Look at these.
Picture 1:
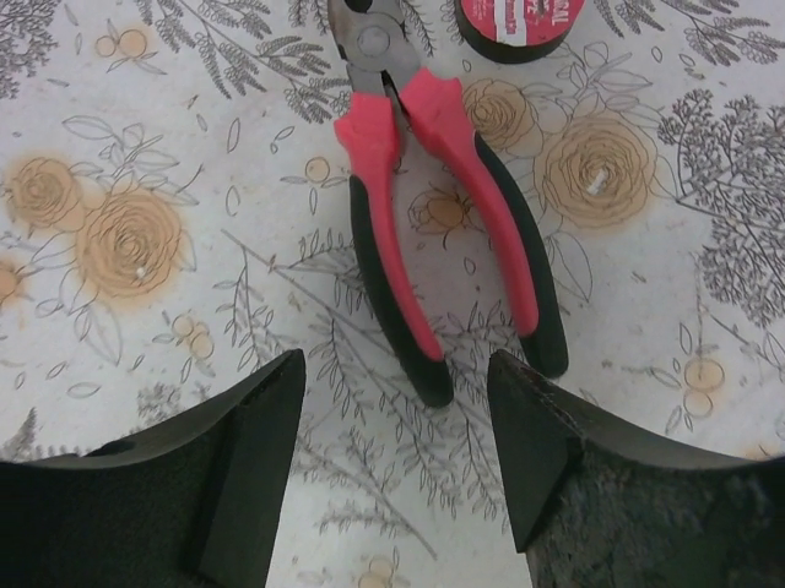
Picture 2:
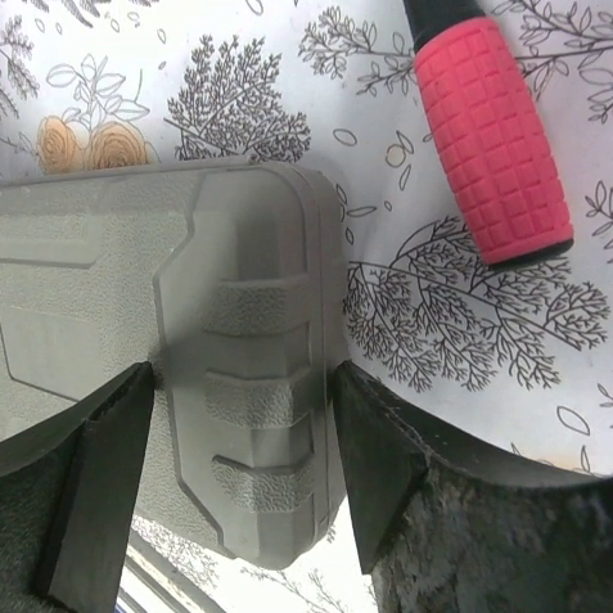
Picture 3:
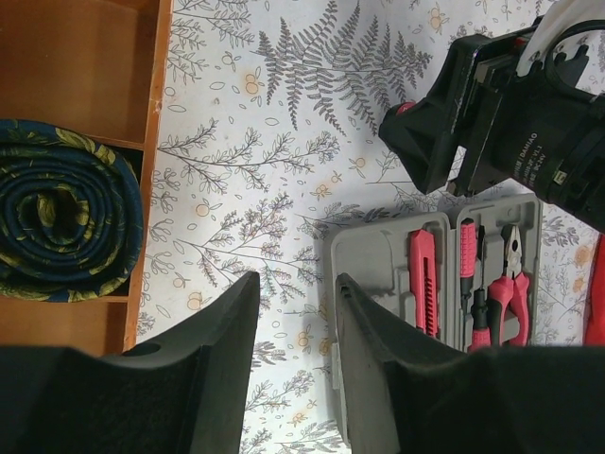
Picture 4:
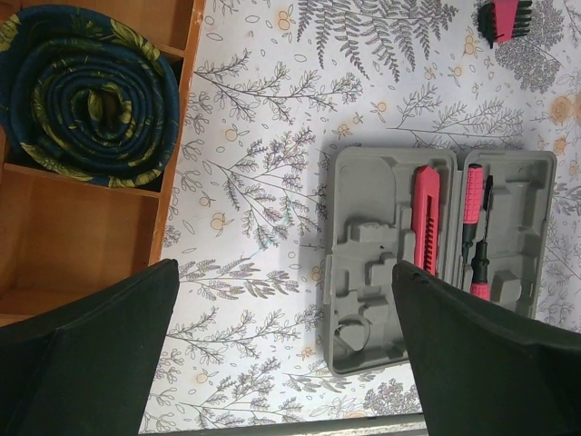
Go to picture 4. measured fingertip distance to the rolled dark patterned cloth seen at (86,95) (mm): 158
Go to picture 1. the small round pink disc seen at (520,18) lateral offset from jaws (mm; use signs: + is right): +42
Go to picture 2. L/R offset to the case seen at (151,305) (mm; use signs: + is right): -26
